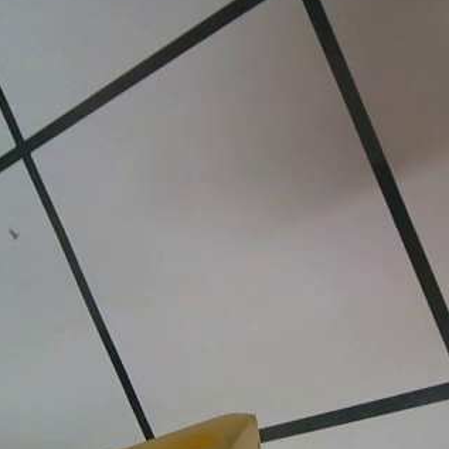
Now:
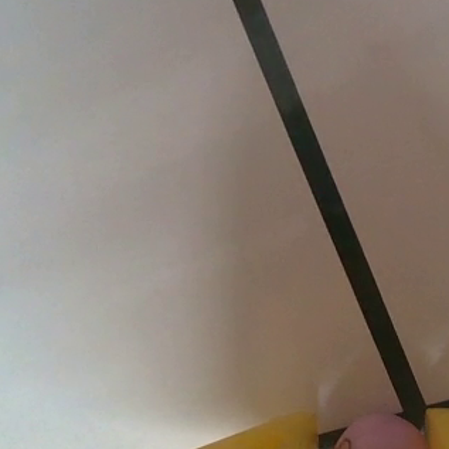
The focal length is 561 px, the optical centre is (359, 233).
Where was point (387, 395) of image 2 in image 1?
[448, 368]
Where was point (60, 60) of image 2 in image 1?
[233, 135]
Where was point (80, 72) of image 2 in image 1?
[245, 143]
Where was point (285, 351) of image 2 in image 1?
[376, 333]
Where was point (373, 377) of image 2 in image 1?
[437, 354]
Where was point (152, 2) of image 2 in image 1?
[292, 97]
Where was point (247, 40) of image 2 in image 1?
[351, 120]
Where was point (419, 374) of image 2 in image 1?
out of view
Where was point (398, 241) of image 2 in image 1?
out of view
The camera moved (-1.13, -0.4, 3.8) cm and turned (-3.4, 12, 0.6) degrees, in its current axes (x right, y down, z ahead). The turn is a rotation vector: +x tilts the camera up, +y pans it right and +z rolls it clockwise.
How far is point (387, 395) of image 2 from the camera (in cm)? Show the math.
Match in image 1: (448, 368)
Lens distortion: small
Without the rotation = (448, 368) rotated by (3.4, -12, -0.6) degrees = (331, 332)
Parallax in y = 332 - 395 = -63 px
Pixels from centre = 332 - 233 = 99 px
Depth = (focal length * move down - pixels from centre * move ahead) / parallax = (561 * (-0.4) - 99 * 3.8) / (-63) = (-224.4 - 376.2) / (-63) = -600.6 / (-63) = 9.5 cm
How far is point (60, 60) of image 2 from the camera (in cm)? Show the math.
Match in image 1: (233, 135)
Lens distortion: small
Without the rotation = (233, 135) rotated by (3.4, -12, -0.6) degrees = (98, 94)
Parallax in x = 98 - 60 = 38 px
Pixels from centre = 98 - 359 = -261 px
Depth = (focal length * move right - pixels from centre * move ahead) / parallax = (561 * (-1.13) - (-261) * 3.8) / 38 = (-633.93 - (-991.8)) / 38 = 357.87 / 38 = 9.4 cm
